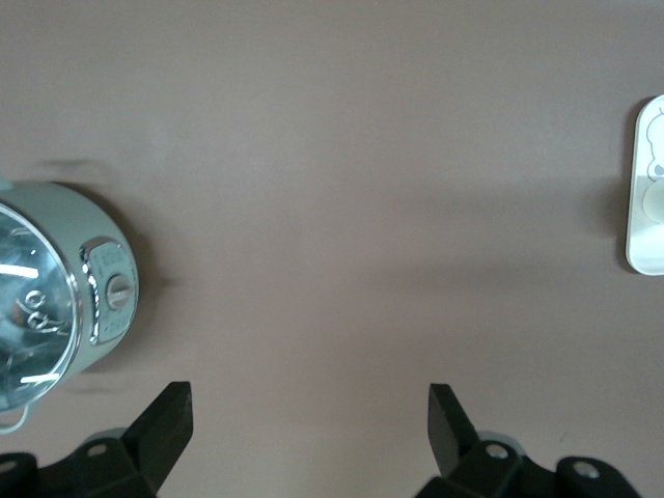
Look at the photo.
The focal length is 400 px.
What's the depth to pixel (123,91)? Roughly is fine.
About 493 millimetres from the camera.
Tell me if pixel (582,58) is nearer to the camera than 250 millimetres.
no
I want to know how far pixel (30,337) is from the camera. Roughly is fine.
I'd say 468 millimetres.
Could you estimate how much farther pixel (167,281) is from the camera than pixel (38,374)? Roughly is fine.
Close to 83 millimetres.
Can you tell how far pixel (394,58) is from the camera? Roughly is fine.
The depth is 479 millimetres.
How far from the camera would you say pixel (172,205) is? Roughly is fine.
I'd say 517 millimetres.
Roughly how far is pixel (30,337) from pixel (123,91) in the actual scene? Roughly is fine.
Somewhere around 315 millimetres.
